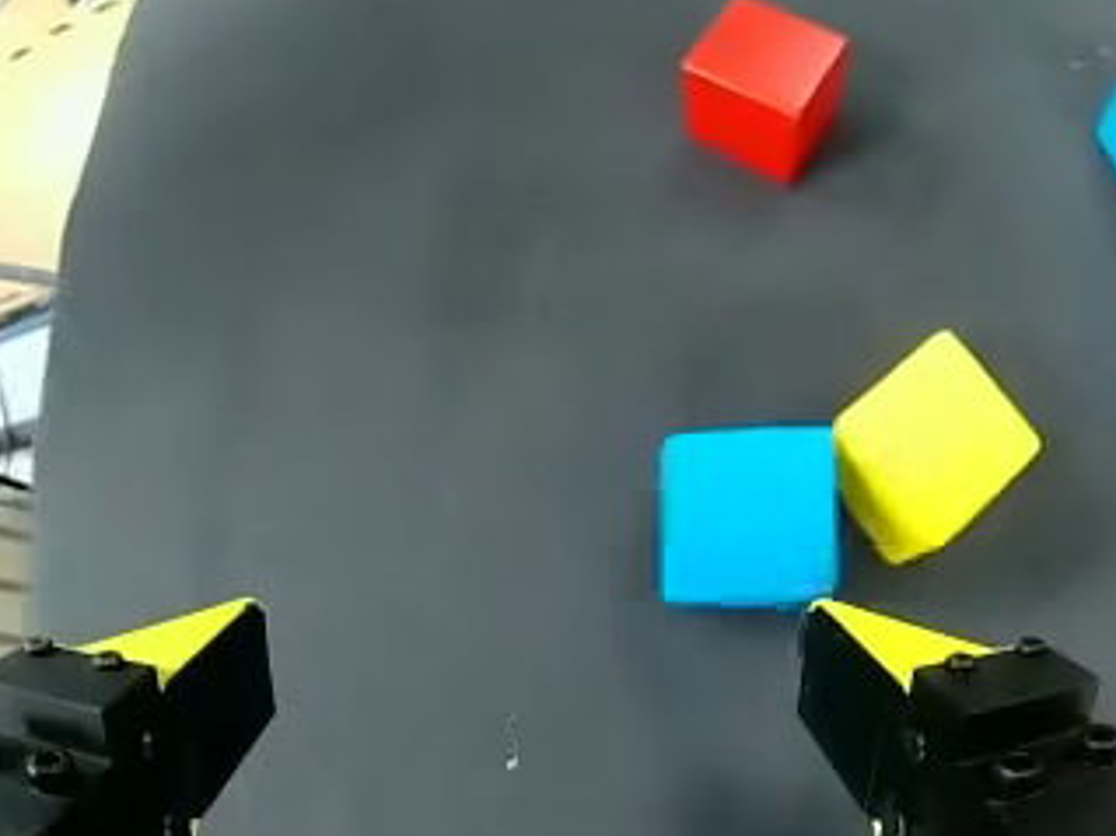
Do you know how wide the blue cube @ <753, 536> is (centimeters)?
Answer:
2.9
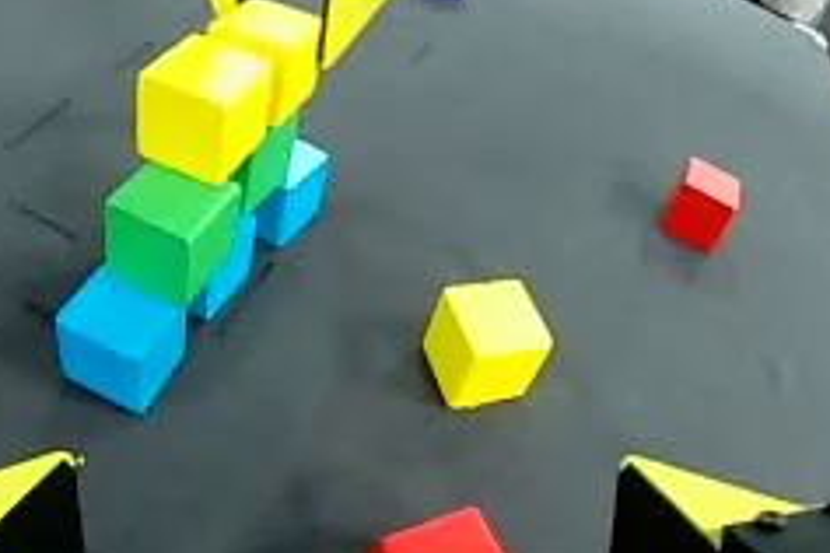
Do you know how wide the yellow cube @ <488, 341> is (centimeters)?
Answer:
4.2
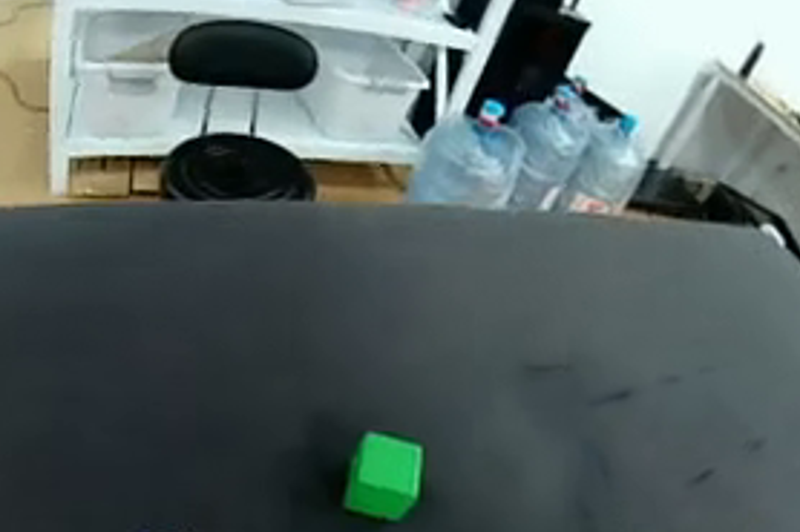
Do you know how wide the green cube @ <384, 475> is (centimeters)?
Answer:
3.3
